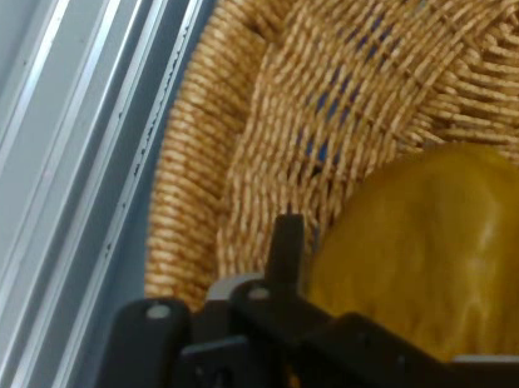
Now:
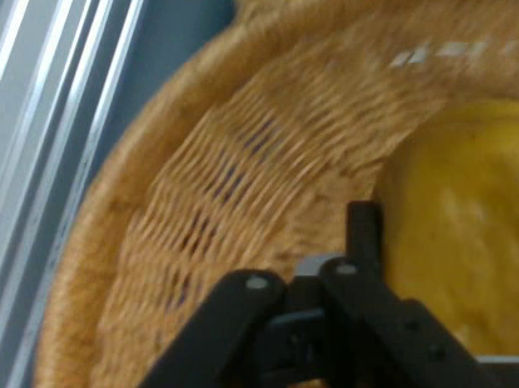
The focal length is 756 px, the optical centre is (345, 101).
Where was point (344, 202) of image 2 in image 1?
[516, 66]
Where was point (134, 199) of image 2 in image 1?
[274, 20]
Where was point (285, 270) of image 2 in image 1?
[447, 145]
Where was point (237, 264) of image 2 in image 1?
[384, 135]
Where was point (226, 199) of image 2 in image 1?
[372, 53]
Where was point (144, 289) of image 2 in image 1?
[276, 147]
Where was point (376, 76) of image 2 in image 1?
out of view
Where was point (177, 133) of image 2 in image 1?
out of view
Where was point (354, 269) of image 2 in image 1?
on the gripper
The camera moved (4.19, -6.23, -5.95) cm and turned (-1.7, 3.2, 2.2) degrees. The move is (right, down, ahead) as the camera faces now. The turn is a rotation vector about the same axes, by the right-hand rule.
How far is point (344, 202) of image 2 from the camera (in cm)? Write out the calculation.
Match in image 1: (516, 66)
Lens distortion: small
Corrected for the turn = (516, 66) rotated by (1.7, -3.2, -2.2) degrees = (471, 38)
Shift in y = 38 − 202 = -164 px
Pixels from centre = 38 − 101 = -63 px
Depth = (focal length × move down − pixels from centre × move ahead) / shift = (756 × (-6.23) − (-63) × (-5.95)) / (-164) = (-4709.88 − 374.85) / (-164) = -5084.73 / (-164) = 31.0 cm
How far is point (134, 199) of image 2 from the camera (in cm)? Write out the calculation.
Match in image 1: (274, 20)
Lens distortion: small
Corrected for the turn = (274, 20) rotated by (1.7, -3.2, -2.2) degrees = (227, 0)
Shift in y = 0 − 199 = -199 px
Pixels from centre = 0 − 101 = -101 px
Depth = (focal length × move down − pixels from centre × move ahead) / shift = (756 × (-6.23) − (-101) × (-5.95)) / (-199) = (-4709.88 − 600.95) / (-199) = -5310.83 / (-199) = 26.7 cm
